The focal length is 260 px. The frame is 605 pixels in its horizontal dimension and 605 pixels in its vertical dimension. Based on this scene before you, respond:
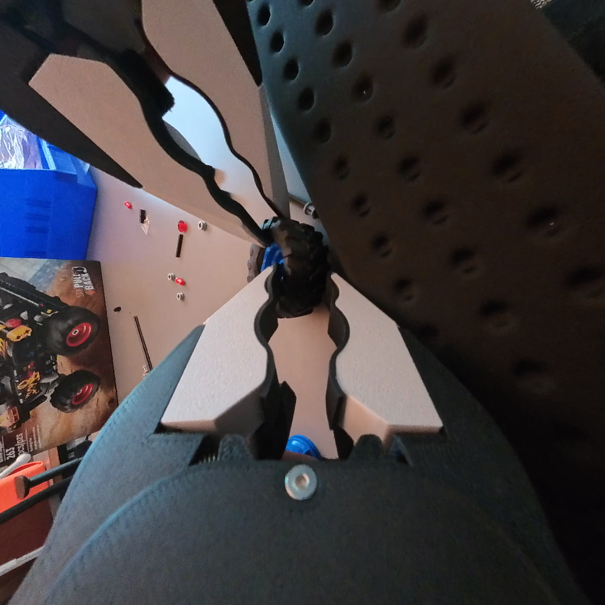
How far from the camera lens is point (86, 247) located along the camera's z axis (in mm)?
456

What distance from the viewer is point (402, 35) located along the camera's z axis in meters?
0.102

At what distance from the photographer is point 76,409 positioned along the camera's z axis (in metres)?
0.372

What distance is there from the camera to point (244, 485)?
0.049 meters

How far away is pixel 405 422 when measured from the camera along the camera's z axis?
0.063m

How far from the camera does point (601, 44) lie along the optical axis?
163 millimetres

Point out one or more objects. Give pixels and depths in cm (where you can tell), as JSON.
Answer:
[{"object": "blue hub", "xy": [272, 257]}, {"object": "table", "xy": [209, 261], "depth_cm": 23.0}]

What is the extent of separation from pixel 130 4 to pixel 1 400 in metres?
0.448

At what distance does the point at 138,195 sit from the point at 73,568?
359 millimetres

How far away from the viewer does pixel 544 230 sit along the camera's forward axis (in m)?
0.081

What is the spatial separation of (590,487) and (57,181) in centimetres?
55.7

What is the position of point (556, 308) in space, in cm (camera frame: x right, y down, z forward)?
(8.0, 0.2, 8.0)

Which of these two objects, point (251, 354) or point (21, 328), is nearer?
point (251, 354)

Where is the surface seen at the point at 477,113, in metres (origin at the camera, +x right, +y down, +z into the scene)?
(0.061, -0.066, 0.089)

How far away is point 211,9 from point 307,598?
15.0cm

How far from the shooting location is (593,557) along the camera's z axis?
78 mm

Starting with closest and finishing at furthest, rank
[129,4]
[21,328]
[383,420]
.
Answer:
[383,420], [129,4], [21,328]

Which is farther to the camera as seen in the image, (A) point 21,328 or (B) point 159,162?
(A) point 21,328
